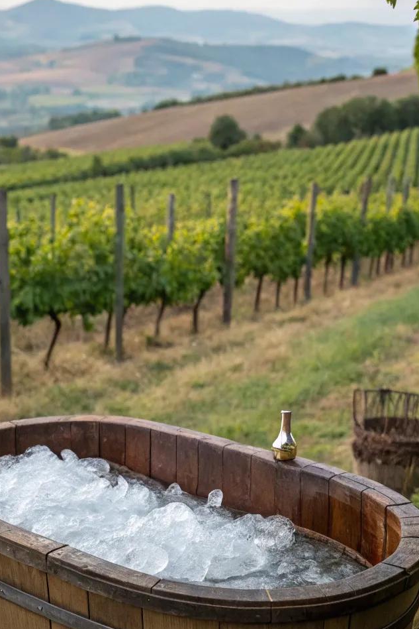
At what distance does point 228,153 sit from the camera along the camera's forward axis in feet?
172

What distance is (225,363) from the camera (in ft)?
32.0

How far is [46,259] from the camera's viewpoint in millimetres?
10170

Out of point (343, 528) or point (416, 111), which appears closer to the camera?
point (343, 528)

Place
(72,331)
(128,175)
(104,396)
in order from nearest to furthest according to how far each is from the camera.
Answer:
(104,396)
(72,331)
(128,175)

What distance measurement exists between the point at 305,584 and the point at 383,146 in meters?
52.9

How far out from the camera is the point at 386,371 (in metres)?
9.08

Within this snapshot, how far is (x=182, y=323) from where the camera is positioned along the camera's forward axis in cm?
1372

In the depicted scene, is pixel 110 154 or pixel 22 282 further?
pixel 110 154

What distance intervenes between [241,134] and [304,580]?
56.5 meters

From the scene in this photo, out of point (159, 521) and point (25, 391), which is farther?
point (25, 391)

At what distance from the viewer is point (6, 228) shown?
8.43 metres

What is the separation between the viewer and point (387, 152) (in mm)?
50563

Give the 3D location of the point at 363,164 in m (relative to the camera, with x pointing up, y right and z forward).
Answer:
(8.30, 8.54, 45.65)

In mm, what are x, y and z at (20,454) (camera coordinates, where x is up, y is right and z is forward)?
(-708, -960, 4057)

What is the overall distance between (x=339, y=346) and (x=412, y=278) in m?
11.2

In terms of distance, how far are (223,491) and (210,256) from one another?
30.9 ft

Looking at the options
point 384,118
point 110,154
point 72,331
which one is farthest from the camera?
point 384,118

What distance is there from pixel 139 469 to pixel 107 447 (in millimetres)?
223

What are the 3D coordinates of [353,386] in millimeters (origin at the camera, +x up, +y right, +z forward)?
(-750, 1511, 8464)

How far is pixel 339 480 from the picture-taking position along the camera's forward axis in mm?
3297

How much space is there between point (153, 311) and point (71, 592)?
12.9 metres

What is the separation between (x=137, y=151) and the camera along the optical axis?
5164 centimetres
